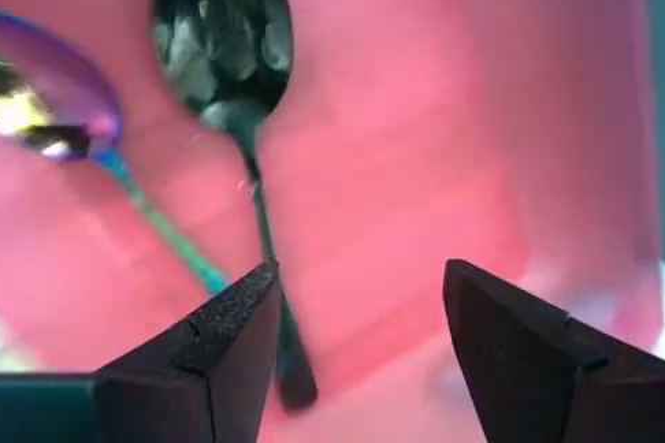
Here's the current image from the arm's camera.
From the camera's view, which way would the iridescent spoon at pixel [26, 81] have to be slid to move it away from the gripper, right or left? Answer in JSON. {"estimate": "left"}
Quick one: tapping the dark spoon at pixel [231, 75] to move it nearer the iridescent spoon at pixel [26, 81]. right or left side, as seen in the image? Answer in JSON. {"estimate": "right"}
